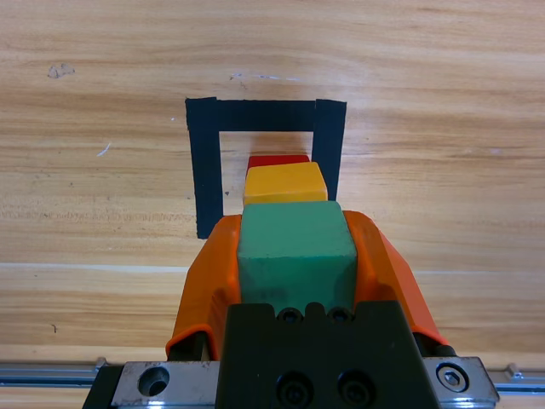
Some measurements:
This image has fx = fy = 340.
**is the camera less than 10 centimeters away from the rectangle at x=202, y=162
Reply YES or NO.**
NO.

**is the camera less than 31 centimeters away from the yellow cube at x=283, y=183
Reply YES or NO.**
YES.

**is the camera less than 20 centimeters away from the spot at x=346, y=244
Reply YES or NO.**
YES.

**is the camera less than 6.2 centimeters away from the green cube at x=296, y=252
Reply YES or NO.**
NO.

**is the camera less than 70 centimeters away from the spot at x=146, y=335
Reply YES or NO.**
YES.

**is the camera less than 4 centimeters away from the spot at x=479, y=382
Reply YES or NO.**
NO.

